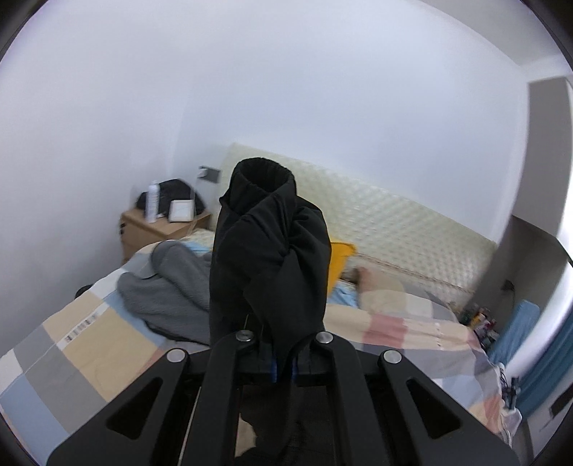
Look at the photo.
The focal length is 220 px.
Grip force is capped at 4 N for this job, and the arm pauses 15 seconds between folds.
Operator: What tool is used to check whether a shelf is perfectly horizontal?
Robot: a spirit level
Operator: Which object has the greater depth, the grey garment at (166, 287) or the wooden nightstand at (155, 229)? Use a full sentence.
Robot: Between the wooden nightstand at (155, 229) and the grey garment at (166, 287), the one that lies farther from the camera is the wooden nightstand.
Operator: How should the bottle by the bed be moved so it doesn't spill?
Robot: keep it upright
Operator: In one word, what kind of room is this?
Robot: bedroom
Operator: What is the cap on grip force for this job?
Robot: 4 N
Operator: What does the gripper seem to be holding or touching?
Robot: a black garment
